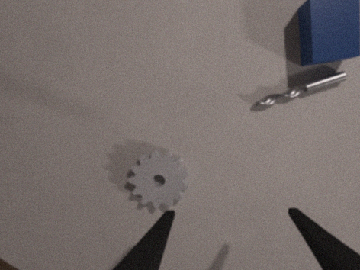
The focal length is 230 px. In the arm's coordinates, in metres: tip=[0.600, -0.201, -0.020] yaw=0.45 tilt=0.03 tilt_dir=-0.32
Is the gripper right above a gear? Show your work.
Gear: pixel (155, 187)
Going straight down, the gripper lands at: (224, 177)
Gap right in the image ≈ -0.063 m
Gap up in the image ≈ -0.004 m
Image right, in the arm's axes = (cos(yaw), sin(yaw)) = (cos(0.45), sin(0.45)) = (0.900, 0.435)
Image up, in the arm's axes = (-sin(yaw), cos(yaw)) = (-0.435, 0.900)
Move = gap right × image right + gap up × image up = -0.063 × (0.900, 0.435) + (-0.004) × (-0.435, 0.900) = (-0.055, -0.031) m
Goal = tip + move = (0.600, -0.201) + (-0.055, -0.031) = (0.545, -0.232) m
Distance to move = √((-0.055)² + (-0.031)²) = 0.063 m
Lined up (within 0.02 m)? 0.063 ≥ 0.02, so no
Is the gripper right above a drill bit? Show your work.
Drill bit: pixel (304, 88)
Going straight down, the gripper lands at: (224, 177)
Gap right in the image ≈ 0.068 m
Gap up in the image ≈ 0.081 m
Image right, in the arm's axes = (cos(yaw), sin(yaw)) = (cos(0.45), sin(0.45)) = (0.900, 0.435)
Image up, in the arm's axes = (-sin(yaw), cos(yaw)) = (-0.435, 0.900)
Move = gap right × image right + gap up × image up = 0.068 × (0.900, 0.435) + 0.081 × (-0.435, 0.900) = (0.026, 0.102) m
Goal = tip + move = (0.600, -0.201) + (0.026, 0.102) = (0.626, -0.099) m
Distance to move = √(0.026² + 0.102²) = 0.105 m
Lined up (within 0.02 m)? 0.105 ≥ 0.02, so no
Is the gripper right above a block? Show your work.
Block: pixel (330, 28)
Going straight down, the gripper lands at: (224, 177)
Gap right in the image ≈ 0.079 m
Gap up in the image ≈ 0.124 m
Image right, in the arm's axes = (cos(yaw), sin(yaw)) = (cos(0.45), sin(0.45)) = (0.900, 0.435)
Image up, in the arm's axes = (-sin(yaw), cos(yaw)) = (-0.435, 0.900)
Move = gap right × image right + gap up × image up = 0.079 × (0.900, 0.435) + 0.124 × (-0.435, 0.900) = (0.017, 0.146) m
Goal = tip + move = (0.600, -0.201) + (0.017, 0.146) = (0.617, -0.055) m
Distance to move = √(0.017² + 0.146²) = 0.147 m
Lined up (within 0.02 m)? 0.147 ≥ 0.02, so no
